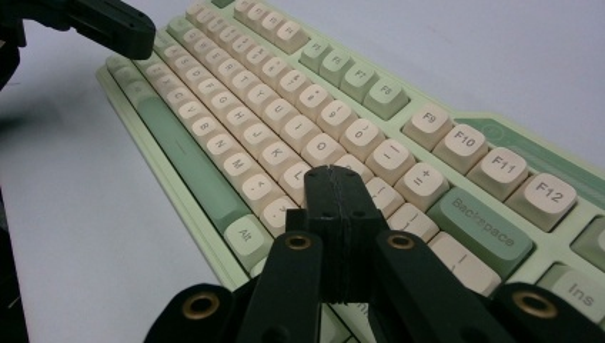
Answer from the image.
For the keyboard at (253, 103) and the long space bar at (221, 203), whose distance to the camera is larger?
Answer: The keyboard
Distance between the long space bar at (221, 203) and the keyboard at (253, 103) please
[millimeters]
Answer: About 66 mm
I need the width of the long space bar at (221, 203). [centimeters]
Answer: About 1.7 cm
